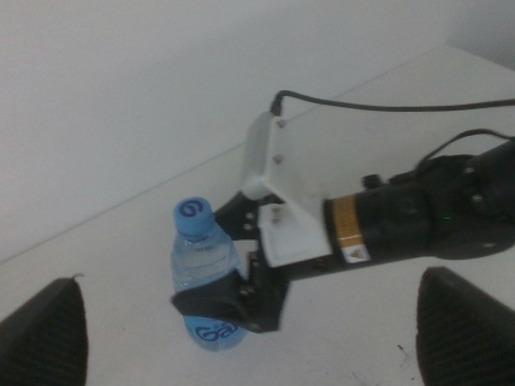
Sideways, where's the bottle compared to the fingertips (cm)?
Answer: 2.6 to the left
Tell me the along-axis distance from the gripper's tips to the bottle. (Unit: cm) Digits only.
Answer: 27.0
